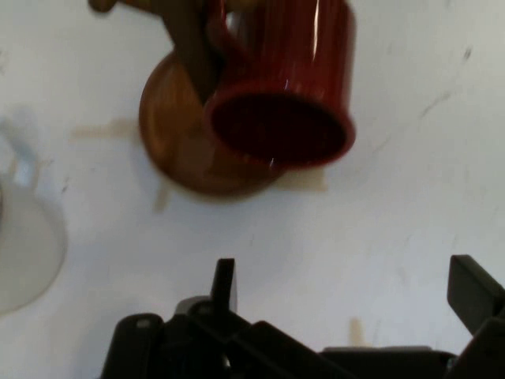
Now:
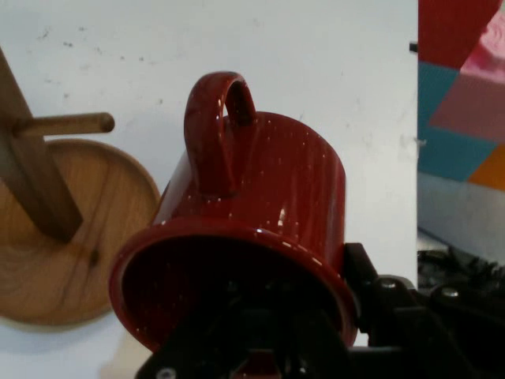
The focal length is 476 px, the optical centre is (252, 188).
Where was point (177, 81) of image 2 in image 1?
out of view
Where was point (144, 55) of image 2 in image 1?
out of view
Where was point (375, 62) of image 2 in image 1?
out of view
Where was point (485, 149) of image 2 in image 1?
out of view
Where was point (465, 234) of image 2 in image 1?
out of view
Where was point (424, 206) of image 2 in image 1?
out of view
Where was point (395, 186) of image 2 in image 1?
out of view
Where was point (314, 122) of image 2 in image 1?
out of view
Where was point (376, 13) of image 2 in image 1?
out of view
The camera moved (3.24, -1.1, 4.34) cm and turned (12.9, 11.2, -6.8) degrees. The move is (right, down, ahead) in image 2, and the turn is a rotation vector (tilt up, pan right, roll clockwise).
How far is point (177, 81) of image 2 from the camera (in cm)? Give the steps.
Match in image 1: out of view, so can't triangulate
Depth by eye ≈ 44.9 cm
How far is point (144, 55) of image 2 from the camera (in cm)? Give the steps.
Match in image 1: out of view, so can't triangulate
Depth by eye ≈ 46.2 cm
